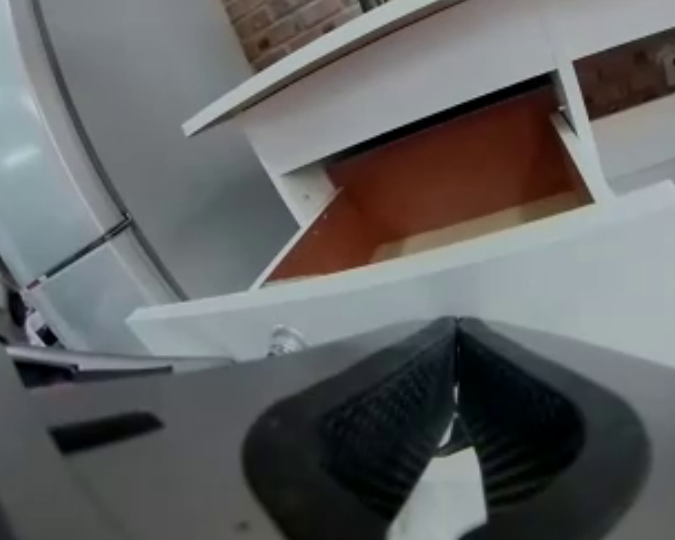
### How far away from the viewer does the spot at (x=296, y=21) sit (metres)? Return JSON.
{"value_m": 0.725}

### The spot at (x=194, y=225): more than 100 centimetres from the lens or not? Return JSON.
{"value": false}

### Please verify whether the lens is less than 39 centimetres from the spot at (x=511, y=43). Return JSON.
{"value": true}

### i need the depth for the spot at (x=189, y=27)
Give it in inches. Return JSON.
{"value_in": 24.2}

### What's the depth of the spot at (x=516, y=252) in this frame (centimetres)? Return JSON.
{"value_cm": 9.3}

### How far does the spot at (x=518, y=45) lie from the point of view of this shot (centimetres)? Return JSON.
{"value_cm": 18.5}

